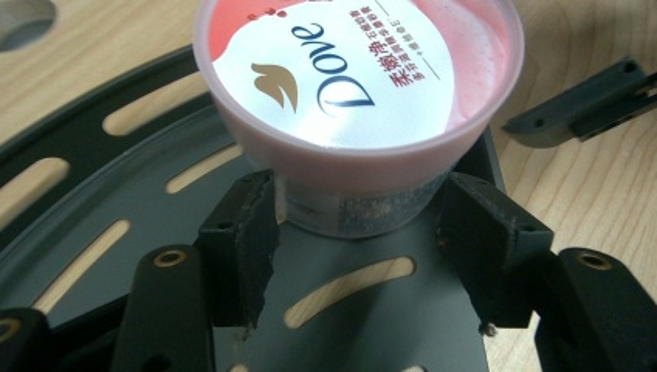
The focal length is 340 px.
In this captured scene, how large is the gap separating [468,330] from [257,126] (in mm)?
109

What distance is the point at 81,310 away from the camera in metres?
0.130

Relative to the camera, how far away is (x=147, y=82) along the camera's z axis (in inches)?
5.48

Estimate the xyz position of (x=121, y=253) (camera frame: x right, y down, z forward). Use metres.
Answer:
(-0.087, 0.028, 0.140)

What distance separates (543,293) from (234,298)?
2.57 inches

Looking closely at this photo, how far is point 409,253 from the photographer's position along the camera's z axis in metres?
0.141

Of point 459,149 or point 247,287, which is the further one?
point 459,149

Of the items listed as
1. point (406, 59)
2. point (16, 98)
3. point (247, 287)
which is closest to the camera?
point (247, 287)

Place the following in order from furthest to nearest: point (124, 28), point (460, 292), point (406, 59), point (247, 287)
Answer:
point (124, 28), point (460, 292), point (406, 59), point (247, 287)

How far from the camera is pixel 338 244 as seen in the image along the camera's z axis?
0.143 meters

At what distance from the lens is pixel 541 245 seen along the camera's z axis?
69mm

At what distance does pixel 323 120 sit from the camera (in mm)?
85

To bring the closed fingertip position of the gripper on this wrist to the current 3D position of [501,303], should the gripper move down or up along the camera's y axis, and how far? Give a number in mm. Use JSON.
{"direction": "down", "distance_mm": 19}

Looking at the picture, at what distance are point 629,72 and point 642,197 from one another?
62 millimetres

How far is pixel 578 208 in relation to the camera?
15.3 cm

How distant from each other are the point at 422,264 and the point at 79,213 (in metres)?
0.149

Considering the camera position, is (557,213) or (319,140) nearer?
(319,140)

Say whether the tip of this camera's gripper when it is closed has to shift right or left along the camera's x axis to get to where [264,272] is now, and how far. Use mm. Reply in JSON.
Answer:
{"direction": "left", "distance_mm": 26}

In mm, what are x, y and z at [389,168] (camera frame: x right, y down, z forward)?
(16, -5, 88)

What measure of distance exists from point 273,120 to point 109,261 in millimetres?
106

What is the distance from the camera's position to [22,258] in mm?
137

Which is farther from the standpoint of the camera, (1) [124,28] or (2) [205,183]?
(1) [124,28]

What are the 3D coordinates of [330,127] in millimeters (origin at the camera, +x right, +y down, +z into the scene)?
(1, -15, 84)

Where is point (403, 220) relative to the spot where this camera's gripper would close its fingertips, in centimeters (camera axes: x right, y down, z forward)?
(2.2, 0.7, 2.7)

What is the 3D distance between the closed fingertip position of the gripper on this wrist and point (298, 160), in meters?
0.034

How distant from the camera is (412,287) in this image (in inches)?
5.32
